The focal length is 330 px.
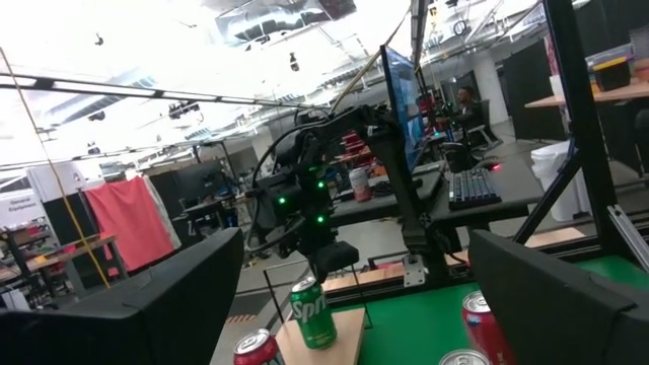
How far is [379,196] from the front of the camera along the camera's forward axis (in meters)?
1.267

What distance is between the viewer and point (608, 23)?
257.5 centimetres

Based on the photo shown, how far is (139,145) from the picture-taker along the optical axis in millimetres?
4889

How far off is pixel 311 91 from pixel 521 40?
295.6 centimetres

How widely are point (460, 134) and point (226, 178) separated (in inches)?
130.22

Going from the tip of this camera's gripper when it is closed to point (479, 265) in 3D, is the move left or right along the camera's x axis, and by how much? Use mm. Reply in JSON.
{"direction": "right", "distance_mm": 37}

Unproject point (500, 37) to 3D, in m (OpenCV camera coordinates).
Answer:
(2.353, -2.019, 4.427)

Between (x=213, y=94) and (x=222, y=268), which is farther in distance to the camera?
(x=213, y=94)

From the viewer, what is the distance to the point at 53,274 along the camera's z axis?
378.5 cm

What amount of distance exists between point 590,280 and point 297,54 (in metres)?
5.120

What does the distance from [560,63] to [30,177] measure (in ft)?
19.029

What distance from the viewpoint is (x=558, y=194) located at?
26.73 inches

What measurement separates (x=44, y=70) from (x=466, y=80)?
5.147 meters

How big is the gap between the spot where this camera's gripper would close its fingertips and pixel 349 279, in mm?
879

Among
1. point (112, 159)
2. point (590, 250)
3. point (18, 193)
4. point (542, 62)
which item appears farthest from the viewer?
point (112, 159)

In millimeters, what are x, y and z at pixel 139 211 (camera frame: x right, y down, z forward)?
(-3107, 428, 5400)

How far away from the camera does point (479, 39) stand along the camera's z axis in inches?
178.50

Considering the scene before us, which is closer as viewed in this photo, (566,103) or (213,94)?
(566,103)

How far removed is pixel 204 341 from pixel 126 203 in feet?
20.062

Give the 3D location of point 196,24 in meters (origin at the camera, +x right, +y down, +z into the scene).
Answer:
(-1.504, -1.843, 3.740)

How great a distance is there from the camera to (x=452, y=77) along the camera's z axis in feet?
15.274

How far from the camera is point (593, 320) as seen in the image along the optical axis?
0.063 meters

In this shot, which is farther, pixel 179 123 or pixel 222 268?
pixel 179 123

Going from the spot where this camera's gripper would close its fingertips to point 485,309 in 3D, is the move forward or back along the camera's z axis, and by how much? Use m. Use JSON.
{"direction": "forward", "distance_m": 0.333}

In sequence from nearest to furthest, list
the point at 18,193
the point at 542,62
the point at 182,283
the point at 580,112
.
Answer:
the point at 182,283, the point at 580,112, the point at 542,62, the point at 18,193

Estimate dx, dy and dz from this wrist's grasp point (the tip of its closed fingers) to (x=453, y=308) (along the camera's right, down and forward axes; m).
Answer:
(0.250, 0.234, 0.563)

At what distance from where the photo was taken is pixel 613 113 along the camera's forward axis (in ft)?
9.315
